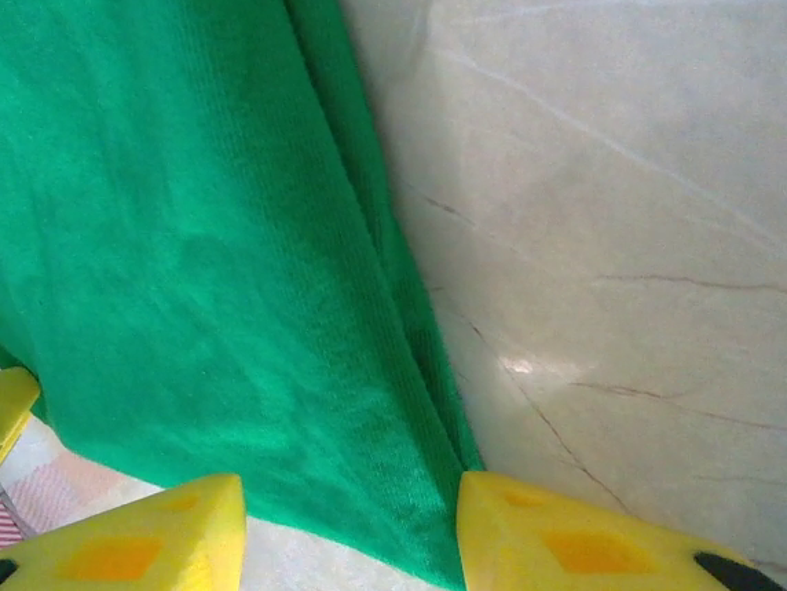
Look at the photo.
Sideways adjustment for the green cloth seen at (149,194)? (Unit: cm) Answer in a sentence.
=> Lining my fingers up with the green cloth seen at (149,194) takes a sideways move of 4.1 centimeters left.
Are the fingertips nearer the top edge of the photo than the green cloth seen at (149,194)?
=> No.
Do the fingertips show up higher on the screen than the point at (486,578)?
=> Yes.
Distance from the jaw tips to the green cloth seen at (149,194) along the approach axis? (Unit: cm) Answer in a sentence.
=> For the fingertips to be even with the green cloth seen at (149,194), the arm must advance 3.9 centimeters.
